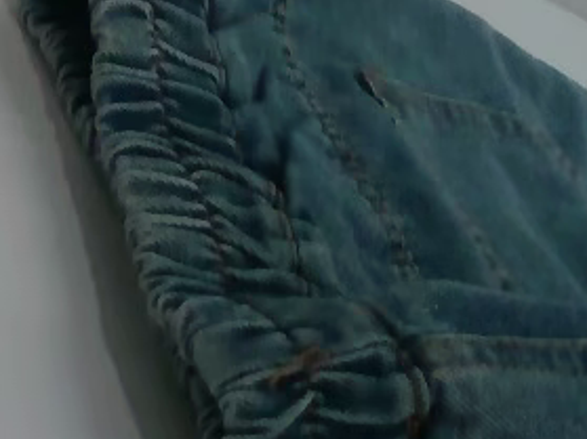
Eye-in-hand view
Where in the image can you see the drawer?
I can't spot any drawer.
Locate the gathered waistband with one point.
(x=230, y=326)
